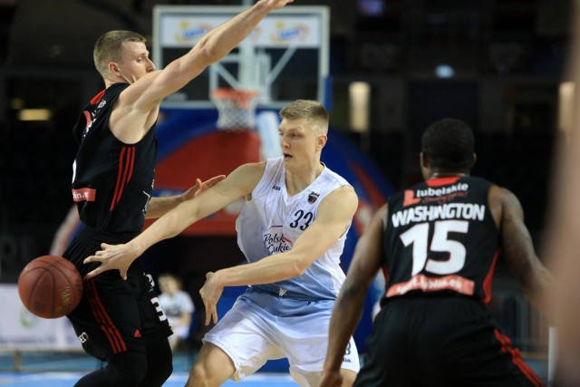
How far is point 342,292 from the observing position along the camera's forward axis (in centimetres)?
732

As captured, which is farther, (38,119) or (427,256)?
(38,119)

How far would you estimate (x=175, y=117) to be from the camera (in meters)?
28.5

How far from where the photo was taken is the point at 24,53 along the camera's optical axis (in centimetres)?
4441

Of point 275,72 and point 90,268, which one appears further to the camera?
point 275,72

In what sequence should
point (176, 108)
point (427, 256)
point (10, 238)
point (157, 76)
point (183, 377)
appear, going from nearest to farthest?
point (427, 256) → point (157, 76) → point (183, 377) → point (176, 108) → point (10, 238)

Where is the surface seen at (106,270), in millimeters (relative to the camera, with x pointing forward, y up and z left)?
(9125, -404, 963)

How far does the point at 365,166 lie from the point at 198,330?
5.58 m

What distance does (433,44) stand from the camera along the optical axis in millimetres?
46062

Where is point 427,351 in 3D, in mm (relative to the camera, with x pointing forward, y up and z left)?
(6668, -605, -527)

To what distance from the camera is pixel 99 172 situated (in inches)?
366

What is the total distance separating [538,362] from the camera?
27359mm

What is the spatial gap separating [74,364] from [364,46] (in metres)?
20.6

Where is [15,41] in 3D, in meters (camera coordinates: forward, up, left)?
(44.50, 3.90, 7.02)

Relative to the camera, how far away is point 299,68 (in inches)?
1170

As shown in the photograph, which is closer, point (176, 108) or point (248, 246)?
point (248, 246)

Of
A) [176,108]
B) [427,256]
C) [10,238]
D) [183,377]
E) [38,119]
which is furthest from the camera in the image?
[38,119]

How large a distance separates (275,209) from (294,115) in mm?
570

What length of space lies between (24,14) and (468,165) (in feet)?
127

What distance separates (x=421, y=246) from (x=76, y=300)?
8.93 feet

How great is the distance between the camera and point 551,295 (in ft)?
17.6

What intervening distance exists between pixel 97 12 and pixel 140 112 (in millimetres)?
35716

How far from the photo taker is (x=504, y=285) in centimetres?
3216
